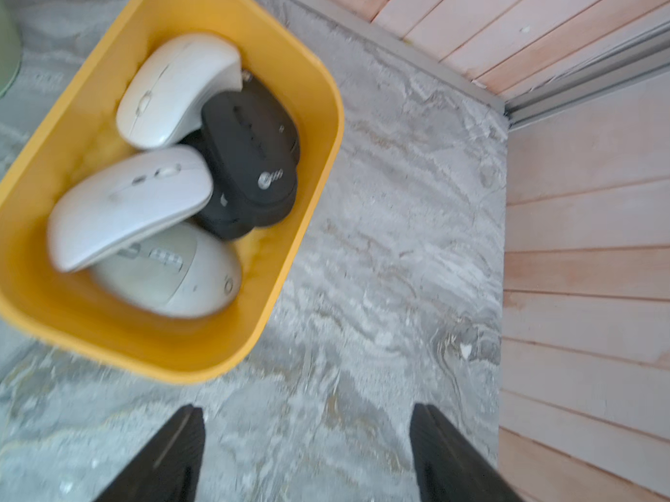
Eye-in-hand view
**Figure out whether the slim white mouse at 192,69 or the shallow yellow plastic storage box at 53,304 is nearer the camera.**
The shallow yellow plastic storage box

